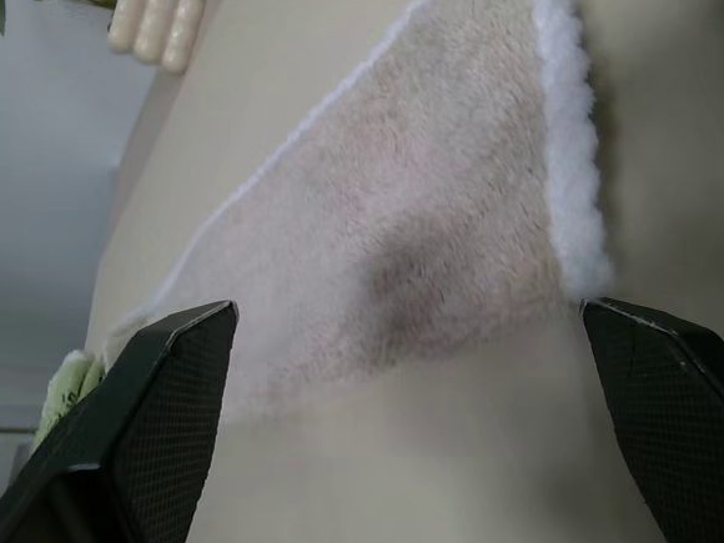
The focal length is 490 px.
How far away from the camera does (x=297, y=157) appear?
0.694 ft

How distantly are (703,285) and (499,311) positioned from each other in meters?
0.04

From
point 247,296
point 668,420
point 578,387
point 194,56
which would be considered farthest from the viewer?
point 194,56

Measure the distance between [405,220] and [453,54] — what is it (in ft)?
0.16

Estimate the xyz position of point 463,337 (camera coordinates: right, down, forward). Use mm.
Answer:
(25, 16, 120)

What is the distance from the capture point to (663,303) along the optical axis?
91 mm

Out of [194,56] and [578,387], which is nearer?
[578,387]

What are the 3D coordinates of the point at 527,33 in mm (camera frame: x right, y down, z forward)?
(39, -57, 117)

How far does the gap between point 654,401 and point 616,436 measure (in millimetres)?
13

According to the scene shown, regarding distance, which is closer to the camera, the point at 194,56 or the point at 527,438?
the point at 527,438

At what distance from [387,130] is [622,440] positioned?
113 millimetres

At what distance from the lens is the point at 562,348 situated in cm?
10.2

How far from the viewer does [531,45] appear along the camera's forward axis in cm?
11.6

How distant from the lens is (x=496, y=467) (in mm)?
111

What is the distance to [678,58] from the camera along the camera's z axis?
0.10m

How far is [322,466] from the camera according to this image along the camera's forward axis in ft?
0.53

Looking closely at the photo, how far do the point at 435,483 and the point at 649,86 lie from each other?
10.2 cm

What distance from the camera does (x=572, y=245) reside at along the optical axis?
10.2cm

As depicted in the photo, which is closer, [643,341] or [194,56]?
[643,341]

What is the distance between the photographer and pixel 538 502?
0.10 meters

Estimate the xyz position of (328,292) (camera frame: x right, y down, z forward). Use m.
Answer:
(-0.011, 0.007, 0.172)

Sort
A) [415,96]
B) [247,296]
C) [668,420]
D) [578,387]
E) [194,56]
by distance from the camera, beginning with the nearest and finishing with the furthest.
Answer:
1. [668,420]
2. [578,387]
3. [415,96]
4. [247,296]
5. [194,56]

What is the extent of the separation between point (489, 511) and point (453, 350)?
0.122 ft
